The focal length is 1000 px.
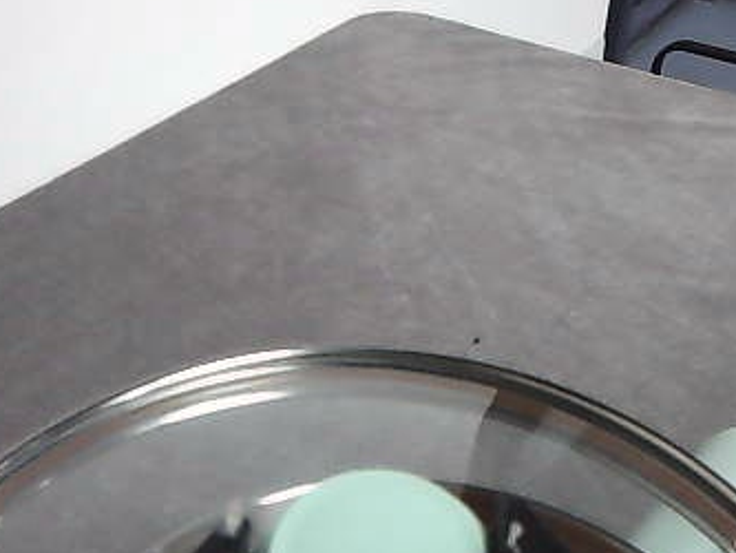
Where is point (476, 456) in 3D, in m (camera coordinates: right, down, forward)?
(0.020, 0.034, 0.185)

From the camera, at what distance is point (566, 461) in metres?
0.18

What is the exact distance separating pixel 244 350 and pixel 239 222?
11.6 centimetres

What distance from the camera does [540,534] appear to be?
0.11m

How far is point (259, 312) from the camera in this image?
1.700ft

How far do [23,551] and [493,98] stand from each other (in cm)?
61.6

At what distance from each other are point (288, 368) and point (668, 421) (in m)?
0.32

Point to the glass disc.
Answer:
(51,525)

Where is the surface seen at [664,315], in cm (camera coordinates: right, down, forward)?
(15.7, 2.1, 53.0)

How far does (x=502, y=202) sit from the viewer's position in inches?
24.31

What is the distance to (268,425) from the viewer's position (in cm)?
18.6

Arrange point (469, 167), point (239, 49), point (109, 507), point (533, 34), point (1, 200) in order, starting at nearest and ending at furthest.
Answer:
point (109, 507)
point (1, 200)
point (469, 167)
point (239, 49)
point (533, 34)

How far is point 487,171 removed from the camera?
64.8cm

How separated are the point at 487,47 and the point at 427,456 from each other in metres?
0.67

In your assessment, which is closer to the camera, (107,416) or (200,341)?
(107,416)

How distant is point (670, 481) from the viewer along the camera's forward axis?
18.1cm

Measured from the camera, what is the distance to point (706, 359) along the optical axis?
0.50m

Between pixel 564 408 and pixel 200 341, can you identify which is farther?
pixel 200 341
